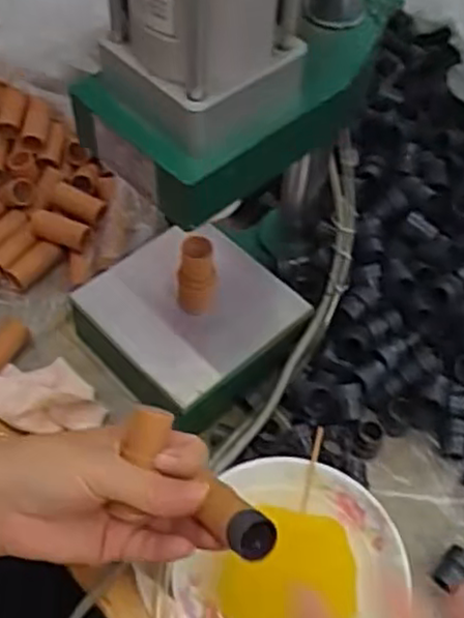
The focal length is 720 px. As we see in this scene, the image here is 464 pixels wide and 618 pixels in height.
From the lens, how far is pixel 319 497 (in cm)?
45.6

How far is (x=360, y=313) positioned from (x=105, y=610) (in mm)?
252

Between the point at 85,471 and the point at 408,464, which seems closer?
the point at 85,471

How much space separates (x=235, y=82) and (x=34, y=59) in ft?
1.108

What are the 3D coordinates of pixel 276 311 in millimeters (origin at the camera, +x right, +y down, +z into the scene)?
(29, 1, 491)

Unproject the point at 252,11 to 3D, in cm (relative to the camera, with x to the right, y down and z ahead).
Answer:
(0.9, -13.0, 31.6)

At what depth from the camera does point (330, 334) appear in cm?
49.9

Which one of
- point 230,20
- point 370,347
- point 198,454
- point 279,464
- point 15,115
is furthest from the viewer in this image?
point 15,115

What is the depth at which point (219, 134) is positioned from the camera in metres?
0.325

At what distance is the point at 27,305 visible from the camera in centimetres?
55.1

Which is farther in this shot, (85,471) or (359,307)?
(359,307)

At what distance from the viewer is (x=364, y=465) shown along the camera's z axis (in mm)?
486

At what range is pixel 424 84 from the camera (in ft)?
2.034

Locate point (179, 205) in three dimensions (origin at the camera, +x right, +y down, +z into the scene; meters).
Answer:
(-0.025, -0.049, 0.336)

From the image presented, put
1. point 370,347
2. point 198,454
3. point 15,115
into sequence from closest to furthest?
point 198,454
point 370,347
point 15,115

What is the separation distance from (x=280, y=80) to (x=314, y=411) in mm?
225

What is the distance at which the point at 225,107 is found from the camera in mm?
321

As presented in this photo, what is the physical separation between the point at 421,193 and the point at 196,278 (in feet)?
0.579

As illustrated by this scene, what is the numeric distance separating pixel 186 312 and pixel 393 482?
18.0 centimetres

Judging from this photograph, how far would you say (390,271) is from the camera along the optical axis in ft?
1.654

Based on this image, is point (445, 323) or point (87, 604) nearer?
point (87, 604)

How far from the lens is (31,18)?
23.16 inches

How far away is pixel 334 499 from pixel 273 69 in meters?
0.264
